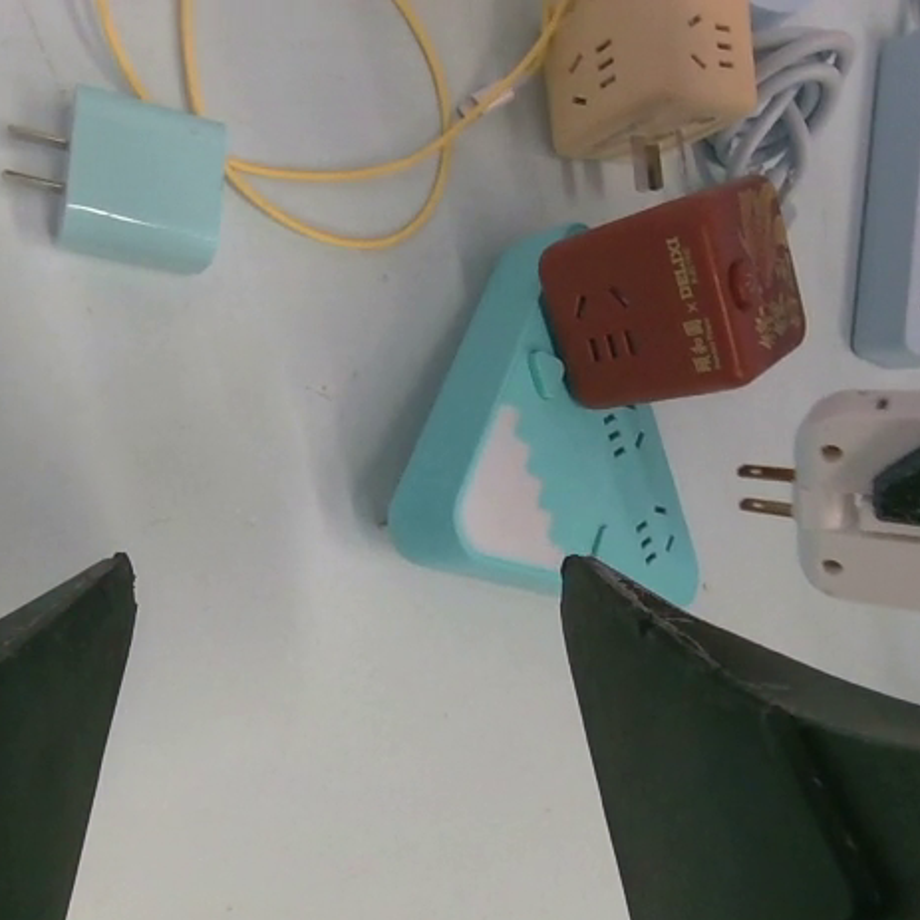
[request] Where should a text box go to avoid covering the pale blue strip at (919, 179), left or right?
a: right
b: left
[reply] b
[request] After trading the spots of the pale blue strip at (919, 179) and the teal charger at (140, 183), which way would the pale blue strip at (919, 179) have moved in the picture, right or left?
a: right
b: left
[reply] b
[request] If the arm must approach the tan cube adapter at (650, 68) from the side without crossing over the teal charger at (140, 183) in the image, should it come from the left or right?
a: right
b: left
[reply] a
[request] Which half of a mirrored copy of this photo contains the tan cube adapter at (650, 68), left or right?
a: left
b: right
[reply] a
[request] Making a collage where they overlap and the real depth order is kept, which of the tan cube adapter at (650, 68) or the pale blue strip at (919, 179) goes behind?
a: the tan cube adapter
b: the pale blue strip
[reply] b
